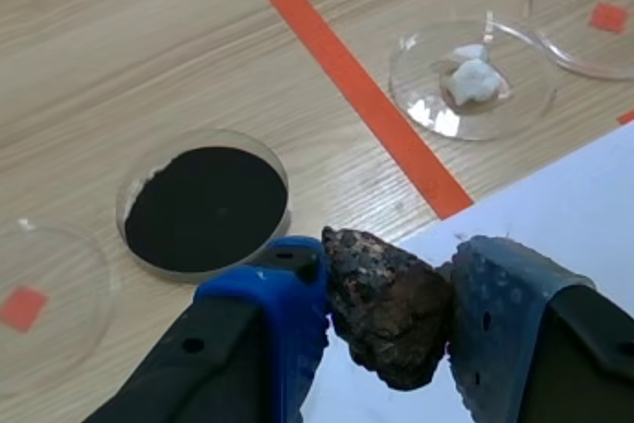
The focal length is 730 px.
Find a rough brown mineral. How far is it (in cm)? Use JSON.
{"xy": [388, 298], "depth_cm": 14.8}
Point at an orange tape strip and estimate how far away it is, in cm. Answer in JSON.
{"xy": [368, 100], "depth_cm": 40.2}
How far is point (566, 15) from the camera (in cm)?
42.8
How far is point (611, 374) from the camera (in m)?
0.098
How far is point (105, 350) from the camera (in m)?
0.336
